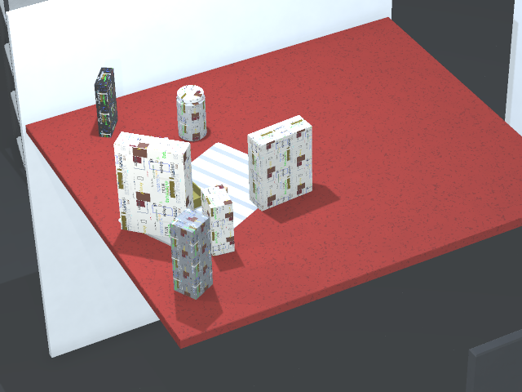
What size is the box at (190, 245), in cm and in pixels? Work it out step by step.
True size ~ 23.8 cm
Edges: (189, 209), (193, 298)
Size in pixels = sqrt((193 - 189)**2 + (298 - 209)**2) = 89 px
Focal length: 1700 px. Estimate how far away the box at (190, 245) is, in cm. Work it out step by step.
Depth = focal length * true size / size in pixels = 1700 * 23.8 / 89 = 454.6 cm
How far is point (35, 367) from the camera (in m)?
5.55
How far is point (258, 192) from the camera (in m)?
4.64
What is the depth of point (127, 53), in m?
5.06
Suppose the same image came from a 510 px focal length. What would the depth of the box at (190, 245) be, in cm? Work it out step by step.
Depth = focal length * true size / size in pixels = 510 * 23.8 / 89 = 136.4 cm
